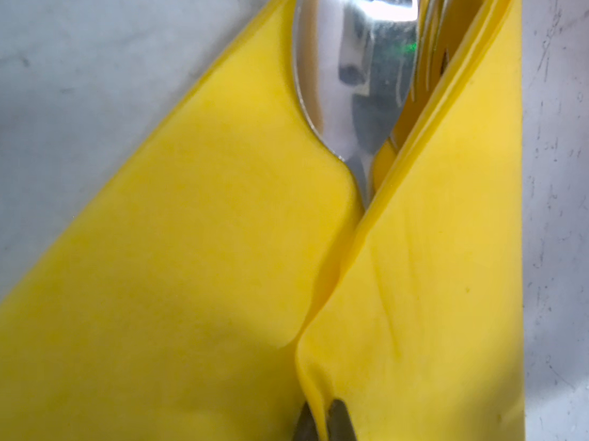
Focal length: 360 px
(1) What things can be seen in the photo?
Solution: A spoon, a fork and a yellow napkin
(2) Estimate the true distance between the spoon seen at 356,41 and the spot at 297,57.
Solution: 1.4 cm
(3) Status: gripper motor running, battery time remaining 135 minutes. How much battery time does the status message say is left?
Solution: The status message says 135 minutes of battery time remain.
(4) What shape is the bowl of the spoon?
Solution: Oval and rounded
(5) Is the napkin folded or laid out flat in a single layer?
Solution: The napkin is folded.
